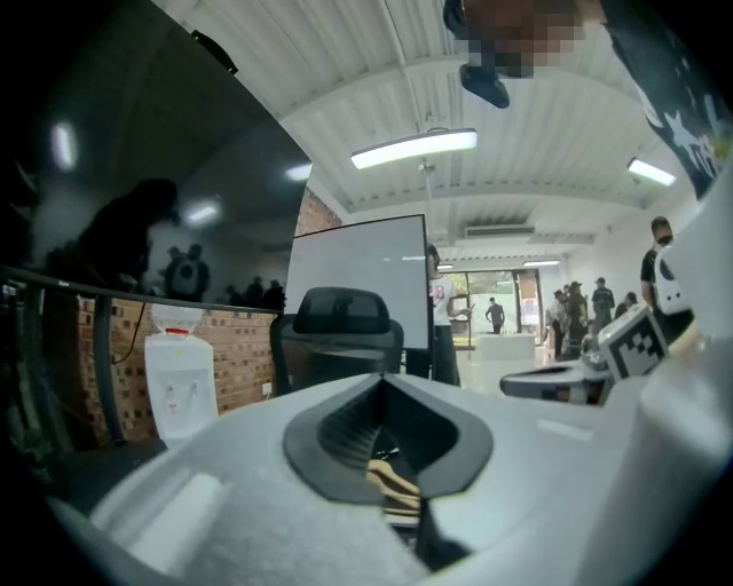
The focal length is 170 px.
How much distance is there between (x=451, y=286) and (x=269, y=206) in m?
1.25

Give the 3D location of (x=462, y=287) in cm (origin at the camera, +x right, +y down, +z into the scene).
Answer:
(279.8, -8.0, 496.3)

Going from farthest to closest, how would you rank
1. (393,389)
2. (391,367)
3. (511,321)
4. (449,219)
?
(511,321) > (449,219) > (391,367) > (393,389)

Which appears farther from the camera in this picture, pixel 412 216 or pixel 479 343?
pixel 479 343

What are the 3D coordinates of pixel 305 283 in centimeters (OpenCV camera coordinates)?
(-49.0, -5.3, 122.6)

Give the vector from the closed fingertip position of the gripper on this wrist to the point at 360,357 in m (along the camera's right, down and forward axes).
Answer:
(-0.048, 0.187, 0.479)

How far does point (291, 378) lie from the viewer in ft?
1.60

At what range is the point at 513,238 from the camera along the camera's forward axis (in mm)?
2615

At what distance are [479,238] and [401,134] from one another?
2311mm

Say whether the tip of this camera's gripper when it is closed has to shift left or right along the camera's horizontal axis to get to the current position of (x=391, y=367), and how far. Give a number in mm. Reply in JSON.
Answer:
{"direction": "right", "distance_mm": 66}

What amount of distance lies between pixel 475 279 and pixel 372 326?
17.478 ft

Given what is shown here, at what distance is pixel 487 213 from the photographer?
250.1 centimetres

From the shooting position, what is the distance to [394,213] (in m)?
2.69

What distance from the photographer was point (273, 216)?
1.601 feet

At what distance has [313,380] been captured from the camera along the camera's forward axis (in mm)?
511

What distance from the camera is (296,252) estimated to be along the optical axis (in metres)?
1.31

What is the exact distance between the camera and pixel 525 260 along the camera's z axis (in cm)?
414.3

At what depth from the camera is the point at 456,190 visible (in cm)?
201.9

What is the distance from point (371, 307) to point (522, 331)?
5.86 m

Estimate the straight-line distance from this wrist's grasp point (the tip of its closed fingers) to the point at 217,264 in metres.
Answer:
0.45

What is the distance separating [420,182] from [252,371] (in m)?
2.77

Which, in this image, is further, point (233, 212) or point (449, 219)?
point (449, 219)

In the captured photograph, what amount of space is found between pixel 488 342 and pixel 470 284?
192.4 cm

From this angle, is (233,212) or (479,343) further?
(479,343)

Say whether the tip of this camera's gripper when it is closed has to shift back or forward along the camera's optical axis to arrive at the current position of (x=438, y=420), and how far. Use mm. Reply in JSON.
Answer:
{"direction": "back", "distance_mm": 54}

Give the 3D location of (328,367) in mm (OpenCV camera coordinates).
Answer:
(-146, 262, 541)

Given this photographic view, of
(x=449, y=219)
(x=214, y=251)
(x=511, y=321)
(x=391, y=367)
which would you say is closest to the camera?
(x=214, y=251)
